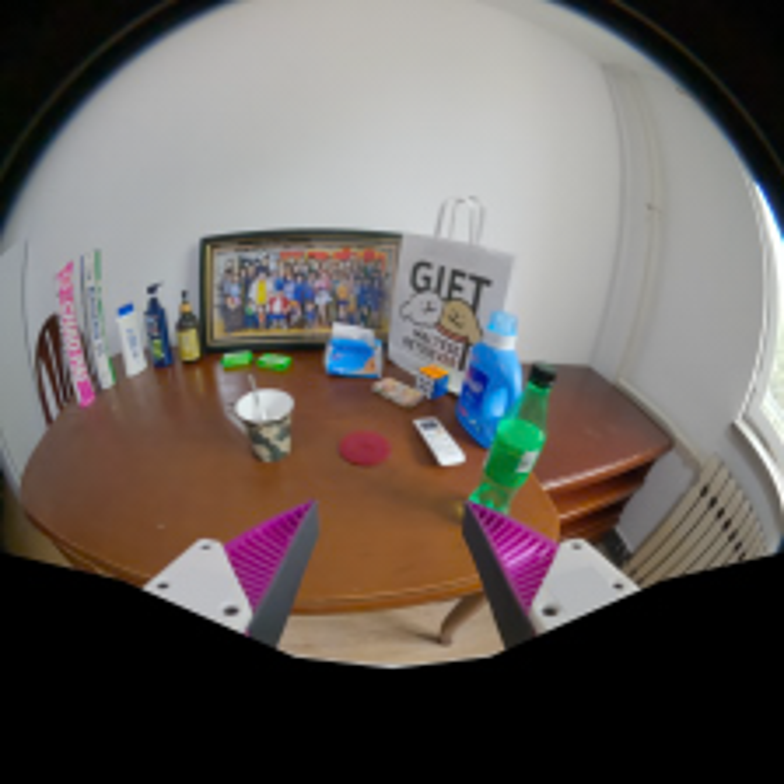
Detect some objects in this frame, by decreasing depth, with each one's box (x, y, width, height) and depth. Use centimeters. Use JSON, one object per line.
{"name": "framed group photo", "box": [200, 231, 202, 119], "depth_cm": 78.6}
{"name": "green packet", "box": [220, 350, 32, 18], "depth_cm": 75.5}
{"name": "blue tissue pack", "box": [326, 322, 56, 56], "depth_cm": 75.3}
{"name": "green packet", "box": [256, 354, 34, 17], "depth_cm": 75.0}
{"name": "orange and blue box", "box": [416, 364, 32, 35], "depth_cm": 68.1}
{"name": "white gift bag", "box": [388, 196, 126, 196], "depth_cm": 66.7}
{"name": "dark blue pump bottle", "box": [144, 284, 28, 84], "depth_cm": 63.5}
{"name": "red round coaster", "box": [340, 430, 52, 36], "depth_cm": 53.7}
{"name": "blue detergent bottle", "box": [458, 312, 64, 136], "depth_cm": 53.4}
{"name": "white remote control", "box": [413, 416, 53, 50], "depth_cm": 52.7}
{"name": "patterned paper cup", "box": [234, 388, 60, 74], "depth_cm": 49.9}
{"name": "green plastic bottle", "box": [469, 364, 87, 150], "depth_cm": 32.3}

